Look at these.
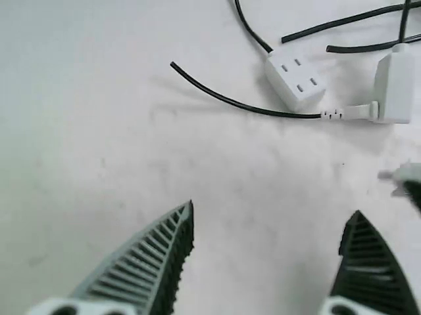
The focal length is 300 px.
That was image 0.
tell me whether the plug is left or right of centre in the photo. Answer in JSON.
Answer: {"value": "right"}
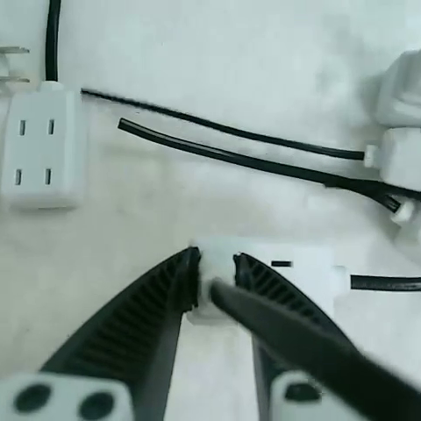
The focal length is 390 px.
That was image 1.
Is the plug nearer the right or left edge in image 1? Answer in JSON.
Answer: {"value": "left"}
